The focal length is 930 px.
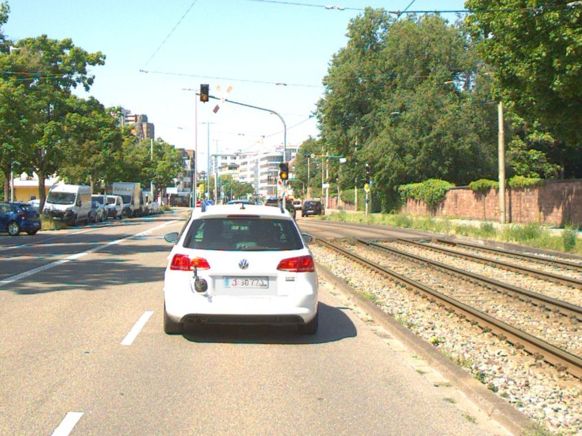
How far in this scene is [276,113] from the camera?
138 feet

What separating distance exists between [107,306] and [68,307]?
57 centimetres

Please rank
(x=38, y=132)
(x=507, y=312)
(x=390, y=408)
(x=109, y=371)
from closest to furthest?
(x=390, y=408) < (x=109, y=371) < (x=507, y=312) < (x=38, y=132)

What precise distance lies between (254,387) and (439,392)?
1.48 metres

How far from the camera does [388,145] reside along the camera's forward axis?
79963 millimetres

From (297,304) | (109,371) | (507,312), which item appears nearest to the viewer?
(109,371)

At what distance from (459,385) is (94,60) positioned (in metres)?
57.7

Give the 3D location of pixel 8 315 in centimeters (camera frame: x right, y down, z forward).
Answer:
(-368, 122, 1207)

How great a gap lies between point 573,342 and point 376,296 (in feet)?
12.8

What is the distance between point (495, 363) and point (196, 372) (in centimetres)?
278

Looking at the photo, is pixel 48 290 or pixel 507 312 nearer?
pixel 507 312

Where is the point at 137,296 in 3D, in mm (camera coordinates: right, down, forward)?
(-2418, 1181, 14660)

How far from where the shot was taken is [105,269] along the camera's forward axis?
20.1m

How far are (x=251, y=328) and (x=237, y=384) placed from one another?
2.28 metres

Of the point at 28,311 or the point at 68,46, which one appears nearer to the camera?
the point at 28,311

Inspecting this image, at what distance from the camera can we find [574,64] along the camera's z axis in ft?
106

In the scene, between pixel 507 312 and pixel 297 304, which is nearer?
pixel 297 304

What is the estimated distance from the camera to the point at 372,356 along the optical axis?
361 inches

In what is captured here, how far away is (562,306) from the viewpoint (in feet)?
44.6

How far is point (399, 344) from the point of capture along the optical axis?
9819 mm

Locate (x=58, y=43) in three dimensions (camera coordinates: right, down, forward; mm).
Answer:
(-15438, -11058, 61114)

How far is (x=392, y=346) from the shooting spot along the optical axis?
32.2 feet

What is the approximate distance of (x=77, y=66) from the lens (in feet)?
209
